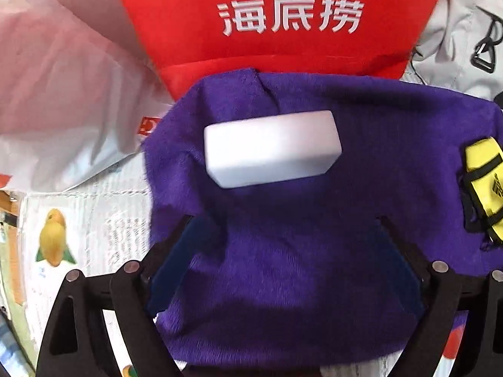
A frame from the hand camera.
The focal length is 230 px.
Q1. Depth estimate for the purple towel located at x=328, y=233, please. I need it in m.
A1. Approx. 0.161 meters

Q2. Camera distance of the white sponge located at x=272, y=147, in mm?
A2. Approx. 132 millimeters

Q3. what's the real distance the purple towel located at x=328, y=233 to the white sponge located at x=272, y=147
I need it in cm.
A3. Approx. 7.7 centimeters

